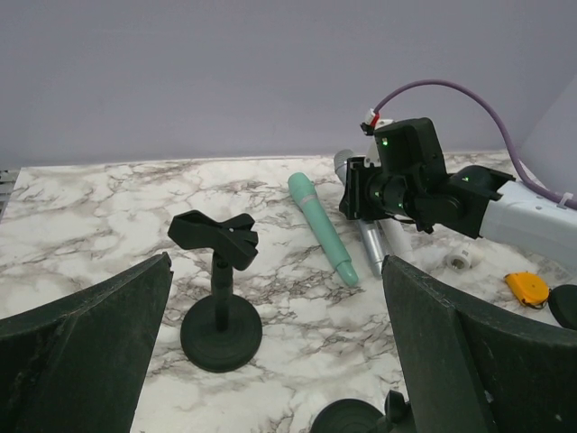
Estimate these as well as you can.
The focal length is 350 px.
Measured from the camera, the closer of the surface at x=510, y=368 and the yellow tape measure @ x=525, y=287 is the surface at x=510, y=368.
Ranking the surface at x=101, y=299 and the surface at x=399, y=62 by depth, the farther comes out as the surface at x=399, y=62.
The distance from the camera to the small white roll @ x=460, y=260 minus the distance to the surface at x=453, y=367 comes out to 52 cm.
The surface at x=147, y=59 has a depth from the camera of 55 cm.
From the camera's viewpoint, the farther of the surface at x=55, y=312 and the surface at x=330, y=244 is the surface at x=330, y=244.
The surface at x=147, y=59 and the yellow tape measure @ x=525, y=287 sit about 73 cm from each other.
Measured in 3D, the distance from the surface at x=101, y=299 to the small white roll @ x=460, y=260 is 61 cm.
